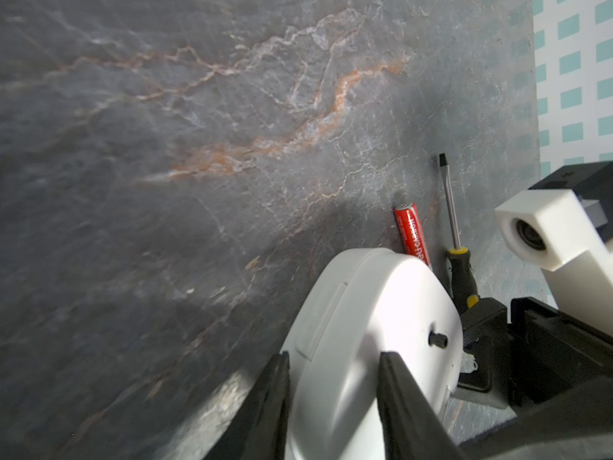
- camera to the spot at pixel <138, 346> longer than camera to the spot at pixel <456, 277>? Write 1 for yes and 0 for no.
- 0
- camera to the spot at pixel <170, 66> longer than camera to the spot at pixel <299, 117>? Write 1 for yes and 0 for no.
- 0
- camera to the spot at pixel <362, 407> longer than camera to the spot at pixel <291, 249>? Write 1 for yes and 0 for no.
- 0
- Based on this photo, what's the distance between the spot at pixel <140, 365> and the spot at pixel <299, 117>?
- 4.2 inches
